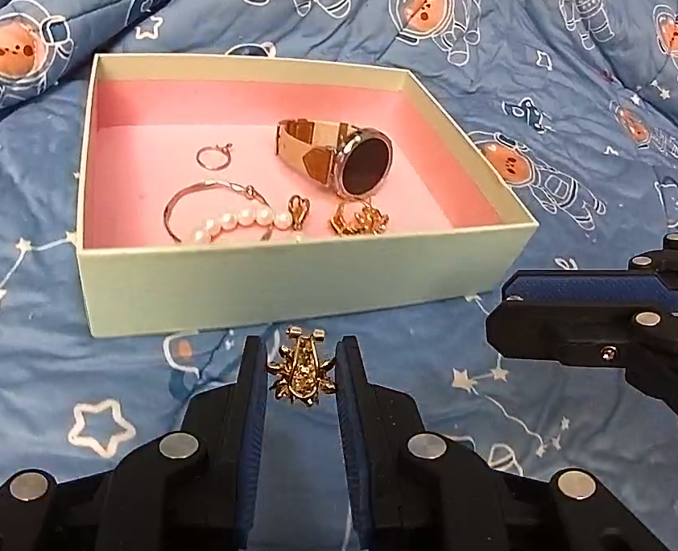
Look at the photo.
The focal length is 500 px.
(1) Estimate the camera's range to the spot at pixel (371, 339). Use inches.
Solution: 8.3
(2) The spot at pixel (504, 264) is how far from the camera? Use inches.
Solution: 9.4
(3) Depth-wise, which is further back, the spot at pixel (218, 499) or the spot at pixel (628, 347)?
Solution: spot at pixel (628, 347)
